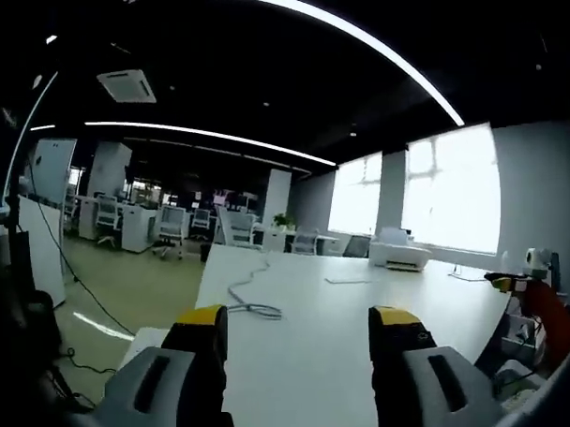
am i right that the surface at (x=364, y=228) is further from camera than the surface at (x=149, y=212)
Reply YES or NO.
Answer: YES
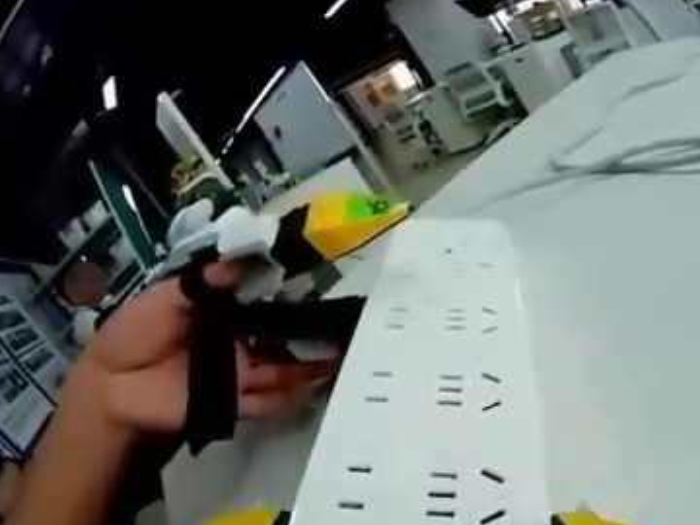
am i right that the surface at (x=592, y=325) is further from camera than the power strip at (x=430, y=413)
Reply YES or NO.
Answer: YES
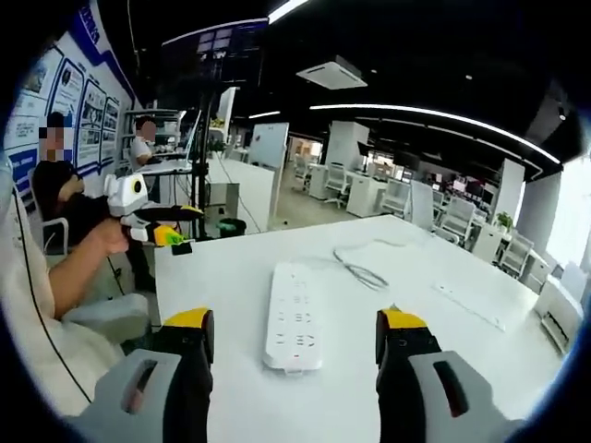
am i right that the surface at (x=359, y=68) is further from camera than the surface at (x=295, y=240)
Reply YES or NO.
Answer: YES
